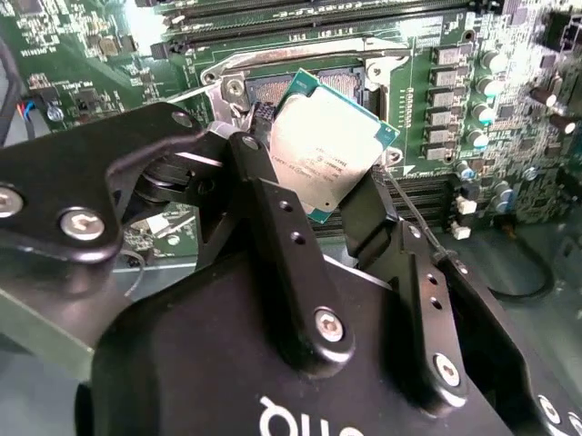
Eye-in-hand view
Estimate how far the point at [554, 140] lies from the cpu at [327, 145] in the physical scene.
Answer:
Roughly 15 cm.
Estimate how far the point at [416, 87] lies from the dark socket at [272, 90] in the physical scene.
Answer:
Roughly 7 cm.
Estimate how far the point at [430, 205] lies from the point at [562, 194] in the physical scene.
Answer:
Roughly 8 cm.
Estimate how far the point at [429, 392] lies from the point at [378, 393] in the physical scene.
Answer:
Roughly 1 cm.
